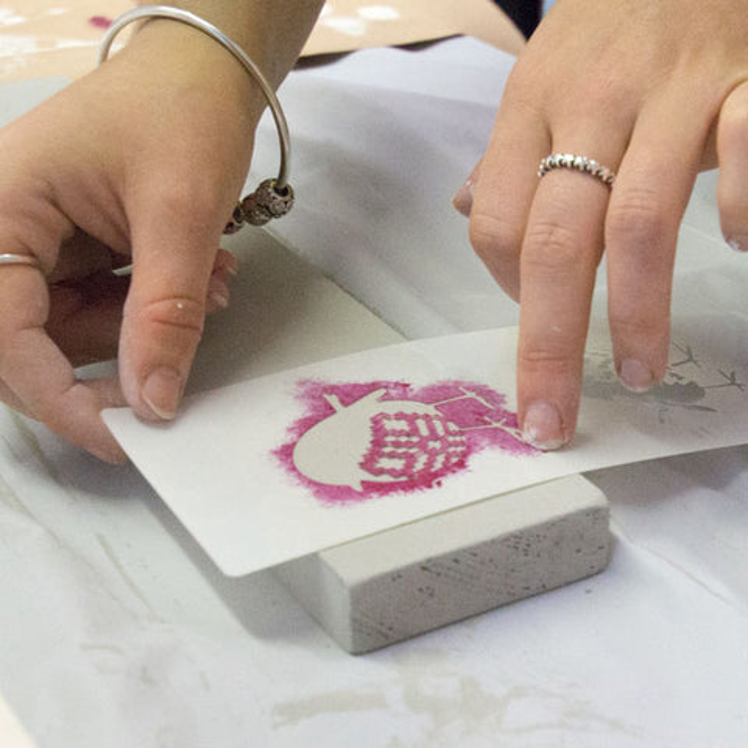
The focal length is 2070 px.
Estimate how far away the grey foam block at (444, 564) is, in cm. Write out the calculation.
Opposite edges: (306, 610), (609, 517)
Real size ≈ 7.7 cm
Size in the image = √((609 − 306)² + (610 − 517)²) = 317 px
Depth = focal length × real size / size in the image = 2070 × 7.7 / 317 = 50.3 cm
